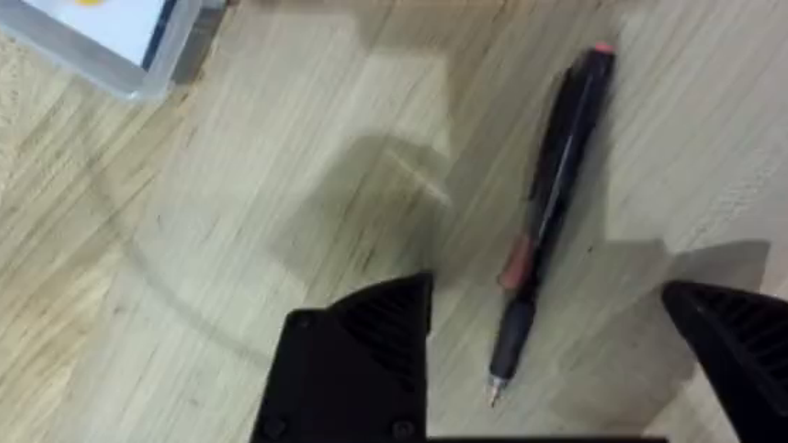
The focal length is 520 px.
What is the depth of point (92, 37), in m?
0.142
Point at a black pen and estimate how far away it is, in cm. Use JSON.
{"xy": [549, 228], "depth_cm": 19.2}
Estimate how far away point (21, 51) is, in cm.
17.6
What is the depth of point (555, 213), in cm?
18.9
